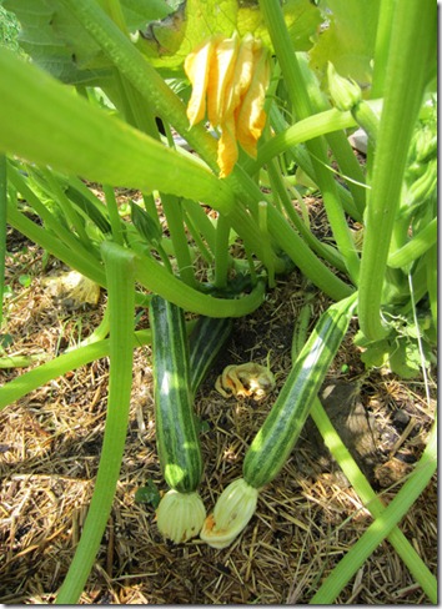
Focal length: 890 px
- Please work out how wide the wilted yellow flower at (230, 92) is. (Unit: cm)
- approx. 5.5 centimetres
- The wilted yellow flower at (230, 92) length in cm?
- approx. 10.0 centimetres
- How far is the striped zucchini at (175, 397) located from the small squash bud at (230, 514) in cm?
- approx. 11.4 centimetres
- For this image, determine the depth of the small squash bud at (230, 514). (Unit: cm)
- approx. 77.0 centimetres
- Please tell me the depth of the wilted yellow flower at (230, 92) as seen from the camera. (Unit: cm)
- approx. 64.1 centimetres
